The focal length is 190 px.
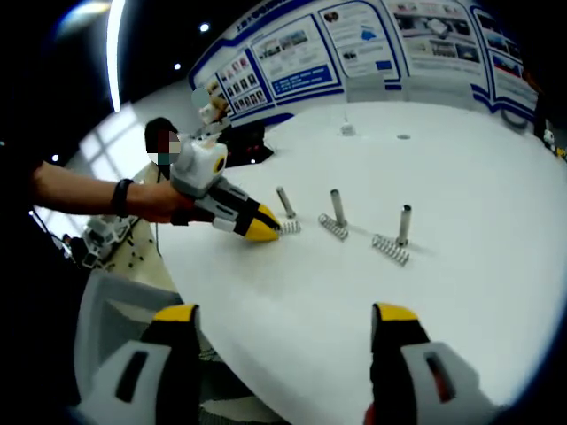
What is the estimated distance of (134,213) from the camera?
235 millimetres

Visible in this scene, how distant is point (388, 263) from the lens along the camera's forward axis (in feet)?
0.624

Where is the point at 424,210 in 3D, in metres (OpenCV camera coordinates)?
(0.204, -0.013, 0.219)

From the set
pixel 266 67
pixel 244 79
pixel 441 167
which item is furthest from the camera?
pixel 244 79

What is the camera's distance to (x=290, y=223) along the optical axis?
304 millimetres

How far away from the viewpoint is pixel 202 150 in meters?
0.207

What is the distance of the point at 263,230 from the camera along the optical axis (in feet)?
0.876

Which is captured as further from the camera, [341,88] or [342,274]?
[341,88]

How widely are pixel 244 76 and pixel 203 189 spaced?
328.6 centimetres

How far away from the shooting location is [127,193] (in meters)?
0.216

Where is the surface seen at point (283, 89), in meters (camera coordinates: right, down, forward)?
(-0.037, -1.927, 2.286)

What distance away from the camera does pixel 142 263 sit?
1.938 m

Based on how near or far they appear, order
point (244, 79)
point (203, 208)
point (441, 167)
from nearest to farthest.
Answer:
point (203, 208), point (441, 167), point (244, 79)

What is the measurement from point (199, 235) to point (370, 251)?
13.45 inches

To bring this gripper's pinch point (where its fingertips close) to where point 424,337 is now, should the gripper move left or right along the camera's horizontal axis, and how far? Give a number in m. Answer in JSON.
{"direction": "right", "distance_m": 0.066}

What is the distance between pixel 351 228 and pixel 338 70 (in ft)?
7.614

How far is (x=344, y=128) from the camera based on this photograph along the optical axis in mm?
481

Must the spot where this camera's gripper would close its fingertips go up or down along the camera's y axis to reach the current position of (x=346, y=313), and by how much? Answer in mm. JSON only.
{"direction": "down", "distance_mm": 36}

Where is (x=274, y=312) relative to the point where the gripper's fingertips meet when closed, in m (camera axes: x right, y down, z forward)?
(-0.018, 0.047, 0.072)

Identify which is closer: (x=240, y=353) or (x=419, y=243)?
(x=240, y=353)

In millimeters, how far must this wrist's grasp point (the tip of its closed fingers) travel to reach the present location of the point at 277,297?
94

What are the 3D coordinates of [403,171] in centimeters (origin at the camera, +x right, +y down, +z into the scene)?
(22.5, -9.2, 29.8)

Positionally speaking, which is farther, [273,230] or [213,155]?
[273,230]

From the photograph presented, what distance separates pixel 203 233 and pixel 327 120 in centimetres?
66.8

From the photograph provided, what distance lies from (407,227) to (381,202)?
94 millimetres

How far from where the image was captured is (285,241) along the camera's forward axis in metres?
0.279

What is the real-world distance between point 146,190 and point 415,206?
41.1 centimetres
